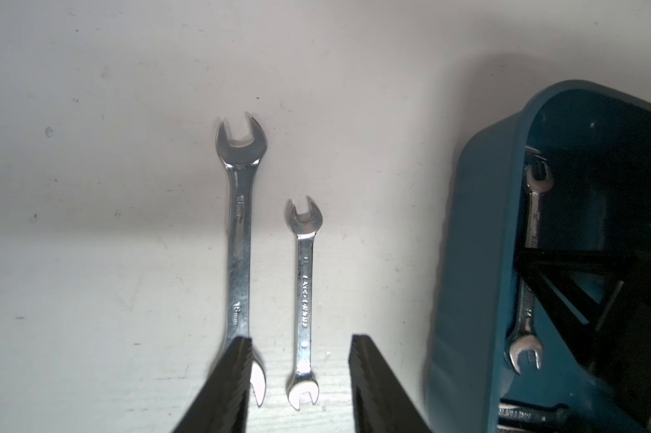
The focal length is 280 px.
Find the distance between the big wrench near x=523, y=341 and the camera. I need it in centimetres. 20.2 cm
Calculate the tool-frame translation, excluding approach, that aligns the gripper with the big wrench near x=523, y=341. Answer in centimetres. 15.8 cm to the right, then 9.6 cm down
